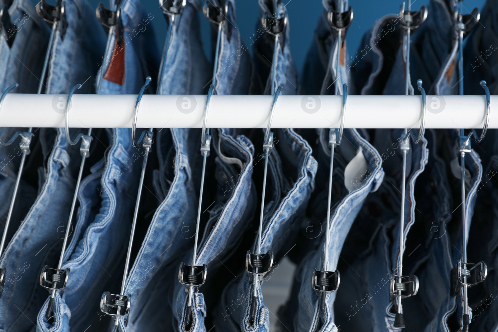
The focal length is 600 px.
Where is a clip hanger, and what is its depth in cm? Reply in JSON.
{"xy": [122, 299], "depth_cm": 48.2}
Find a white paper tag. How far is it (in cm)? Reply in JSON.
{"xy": [356, 171], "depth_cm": 53.8}
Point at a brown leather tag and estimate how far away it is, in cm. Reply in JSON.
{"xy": [116, 65], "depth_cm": 57.9}
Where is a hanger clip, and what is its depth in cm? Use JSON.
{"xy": [470, 274], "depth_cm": 48.7}
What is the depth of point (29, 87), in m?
0.625
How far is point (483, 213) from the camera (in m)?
0.560
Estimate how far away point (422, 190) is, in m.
0.593
